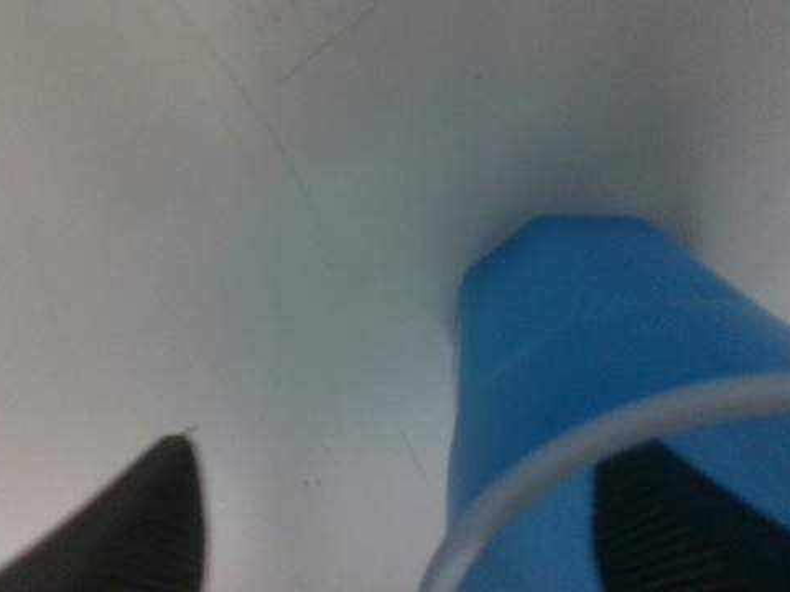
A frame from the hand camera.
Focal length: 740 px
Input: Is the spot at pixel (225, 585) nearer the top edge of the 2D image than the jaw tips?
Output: no
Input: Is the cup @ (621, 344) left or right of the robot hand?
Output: right
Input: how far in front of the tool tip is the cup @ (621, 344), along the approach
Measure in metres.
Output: 0.013
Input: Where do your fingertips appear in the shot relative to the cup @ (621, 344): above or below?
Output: below
